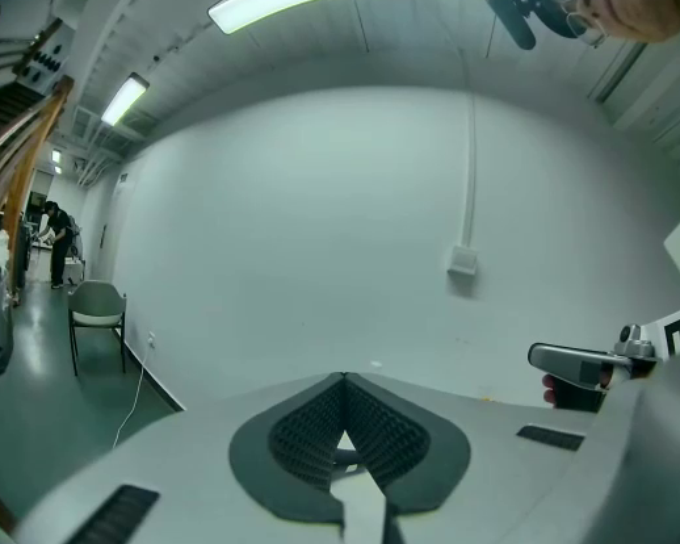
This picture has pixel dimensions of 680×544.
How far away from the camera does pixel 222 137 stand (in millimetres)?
1070

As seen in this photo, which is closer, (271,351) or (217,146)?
(271,351)

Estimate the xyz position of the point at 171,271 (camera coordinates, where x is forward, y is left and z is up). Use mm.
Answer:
(1066, 1085, 7)

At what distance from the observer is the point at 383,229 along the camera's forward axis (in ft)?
2.308

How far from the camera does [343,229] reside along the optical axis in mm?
750

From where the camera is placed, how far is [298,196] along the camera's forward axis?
82.6cm

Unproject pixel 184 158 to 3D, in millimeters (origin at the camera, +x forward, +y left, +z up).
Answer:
(1194, 1208, 876)

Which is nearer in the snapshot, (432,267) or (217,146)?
(432,267)

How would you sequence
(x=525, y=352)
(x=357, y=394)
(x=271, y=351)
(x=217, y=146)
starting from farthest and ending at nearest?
1. (x=217, y=146)
2. (x=271, y=351)
3. (x=525, y=352)
4. (x=357, y=394)

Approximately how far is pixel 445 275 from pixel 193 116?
7.532ft

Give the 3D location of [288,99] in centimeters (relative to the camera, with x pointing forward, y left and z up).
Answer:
(94.0, 31.5, 101.9)

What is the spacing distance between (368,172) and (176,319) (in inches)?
52.70

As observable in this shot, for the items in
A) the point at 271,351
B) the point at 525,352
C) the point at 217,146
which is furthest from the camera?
the point at 217,146

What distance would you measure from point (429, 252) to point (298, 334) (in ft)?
1.912

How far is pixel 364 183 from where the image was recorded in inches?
29.34

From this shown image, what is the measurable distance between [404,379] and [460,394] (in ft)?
0.694

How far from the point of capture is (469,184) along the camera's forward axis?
0.621 meters

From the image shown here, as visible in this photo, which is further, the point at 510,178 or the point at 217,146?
the point at 217,146

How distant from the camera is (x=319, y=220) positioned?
0.784m

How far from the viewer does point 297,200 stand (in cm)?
82.6

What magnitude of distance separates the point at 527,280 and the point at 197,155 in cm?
197.8

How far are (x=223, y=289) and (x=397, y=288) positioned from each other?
804mm

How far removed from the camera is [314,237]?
0.782 metres
